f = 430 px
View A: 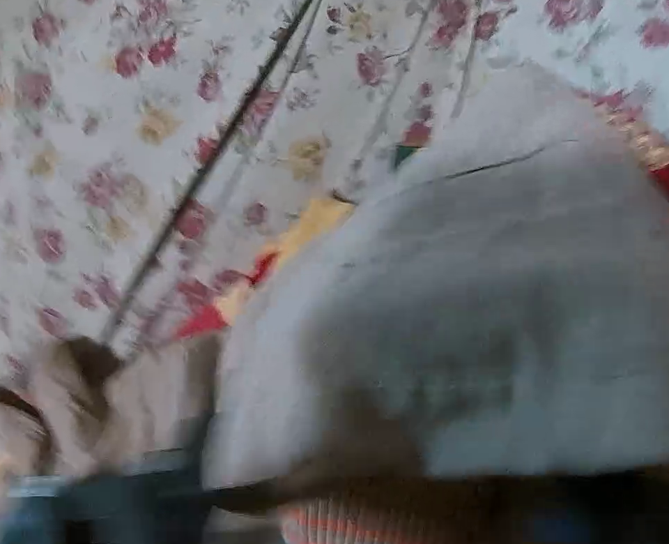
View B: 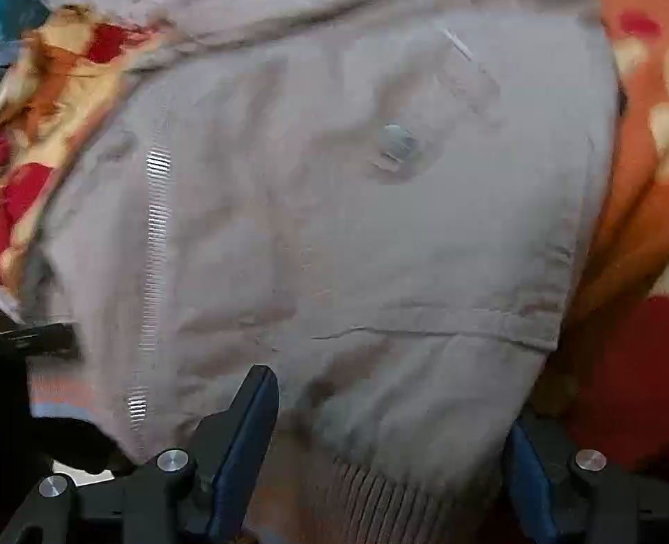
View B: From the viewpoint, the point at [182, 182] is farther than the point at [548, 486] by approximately 142 millimeters.
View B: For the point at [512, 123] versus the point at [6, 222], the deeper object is the point at [6, 222].
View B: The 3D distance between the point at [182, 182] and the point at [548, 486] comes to 208 millimeters.
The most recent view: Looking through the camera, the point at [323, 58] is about 217 millimeters away.
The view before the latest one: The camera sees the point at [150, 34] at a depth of 230 millimeters.
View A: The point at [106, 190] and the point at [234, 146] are 94 millimeters apart.
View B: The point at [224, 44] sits 321 millimeters from the camera.
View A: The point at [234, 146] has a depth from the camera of 236 millimeters.
